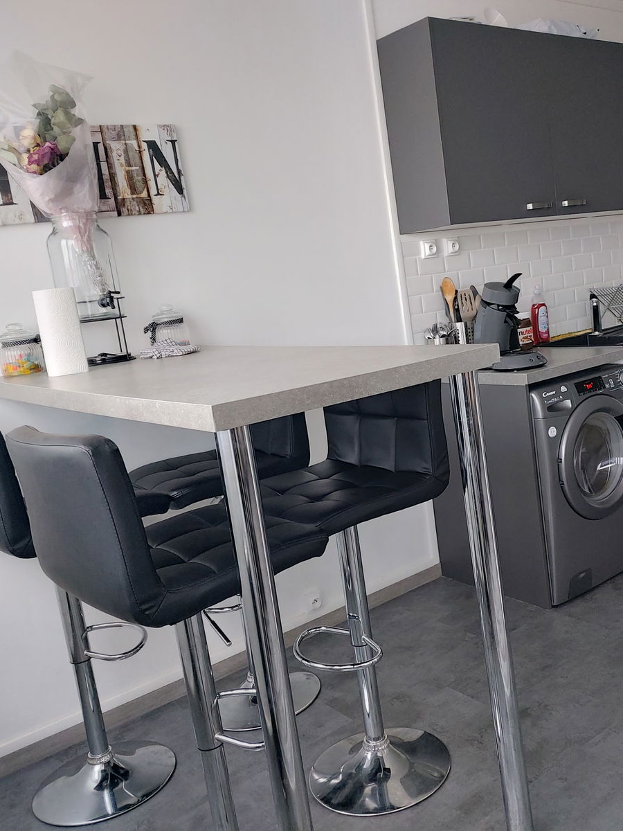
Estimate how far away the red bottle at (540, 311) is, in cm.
368.1
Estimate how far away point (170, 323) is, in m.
2.405
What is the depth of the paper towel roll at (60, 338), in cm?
209.7
